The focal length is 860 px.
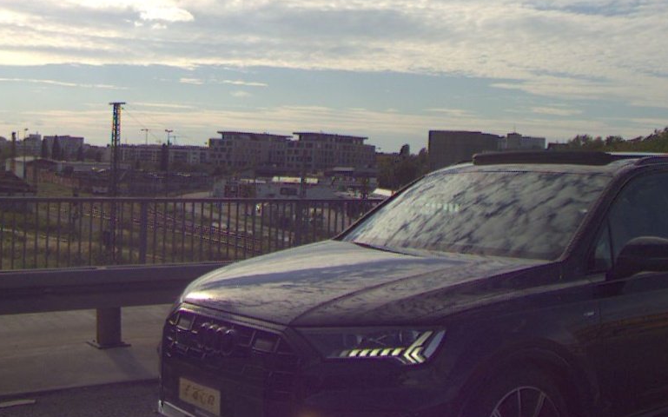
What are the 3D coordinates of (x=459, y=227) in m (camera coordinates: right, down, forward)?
(0.84, 0.12, 6.22)

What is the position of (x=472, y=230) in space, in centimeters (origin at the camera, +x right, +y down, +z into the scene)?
(92, 14, 617)

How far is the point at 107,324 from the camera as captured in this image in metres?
6.96

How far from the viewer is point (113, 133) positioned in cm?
7347

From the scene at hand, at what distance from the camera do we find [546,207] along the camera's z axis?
6874 mm

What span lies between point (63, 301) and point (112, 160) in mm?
69608

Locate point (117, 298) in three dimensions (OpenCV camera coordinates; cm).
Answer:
(-171, 69, 668)

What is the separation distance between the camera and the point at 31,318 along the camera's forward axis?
7437 millimetres

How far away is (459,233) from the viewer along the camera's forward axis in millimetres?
6211

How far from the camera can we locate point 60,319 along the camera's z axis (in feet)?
24.8

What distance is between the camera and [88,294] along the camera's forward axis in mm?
6536

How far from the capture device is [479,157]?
5.76m

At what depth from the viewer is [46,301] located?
248 inches
